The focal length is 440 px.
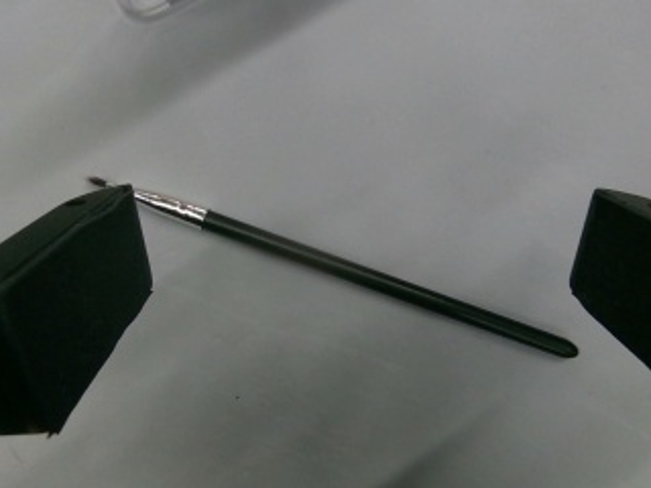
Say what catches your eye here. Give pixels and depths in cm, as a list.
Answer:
- thin black brush (342, 271): 13.0 cm

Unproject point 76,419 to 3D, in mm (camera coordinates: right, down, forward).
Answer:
(-72, 51, 128)

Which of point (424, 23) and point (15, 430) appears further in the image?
point (424, 23)

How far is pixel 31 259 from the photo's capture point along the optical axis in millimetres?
62

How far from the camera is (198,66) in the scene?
13.4cm

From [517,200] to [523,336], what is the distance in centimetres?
4.1

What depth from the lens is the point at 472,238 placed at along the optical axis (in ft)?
0.430

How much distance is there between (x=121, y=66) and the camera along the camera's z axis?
5.27 inches

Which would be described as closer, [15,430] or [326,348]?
[15,430]

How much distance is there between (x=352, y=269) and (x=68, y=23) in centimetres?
11.4

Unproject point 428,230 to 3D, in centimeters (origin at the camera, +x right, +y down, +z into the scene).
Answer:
(3.1, -0.4, 13.1)

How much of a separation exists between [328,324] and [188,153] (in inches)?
2.58

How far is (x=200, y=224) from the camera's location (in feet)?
0.430

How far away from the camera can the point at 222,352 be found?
0.129m

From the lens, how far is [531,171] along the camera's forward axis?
0.132 m

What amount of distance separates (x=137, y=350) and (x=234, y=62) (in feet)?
0.297

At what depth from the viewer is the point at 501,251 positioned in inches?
5.15
